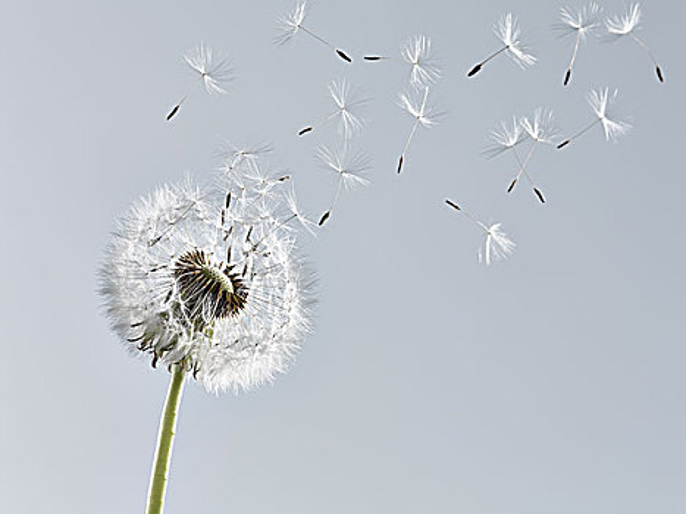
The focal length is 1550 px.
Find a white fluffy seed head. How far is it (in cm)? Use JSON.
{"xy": [209, 284], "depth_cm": 30.5}
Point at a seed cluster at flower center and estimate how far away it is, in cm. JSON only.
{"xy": [209, 287], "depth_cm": 30.5}
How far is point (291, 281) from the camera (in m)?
0.32
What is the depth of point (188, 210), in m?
0.32
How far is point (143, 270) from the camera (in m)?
0.31
